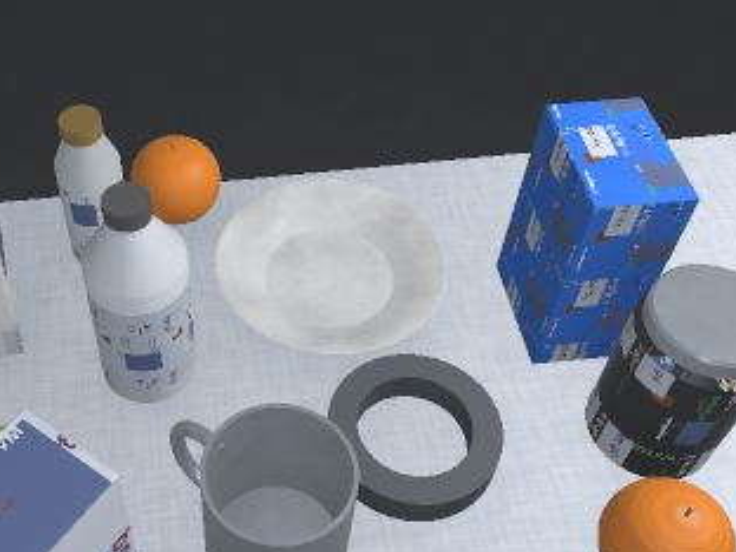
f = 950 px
what depth is the box at x=590, y=227 at
In millimeters, please. Answer: From where the picture was taken, the box at x=590, y=227 is about 601 millimeters away.
what depth is the spot at pixel x=201, y=119 at
In millimeters, please. Answer: From where the picture was taken, the spot at pixel x=201, y=119 is about 2198 millimeters away.
what depth is the bottle at x=140, y=298 at
In millimeters, please. Answer: From where the picture was taken, the bottle at x=140, y=298 is about 567 millimeters away.
what depth is the jar at x=685, y=369 at
In millimeters, please. Answer: From where the picture was taken, the jar at x=685, y=369 is about 575 millimeters away.
what depth is the spot at pixel x=638, y=454 at
In millimeters, please. Answer: From where the picture was taken, the spot at pixel x=638, y=454 is about 637 millimeters away.
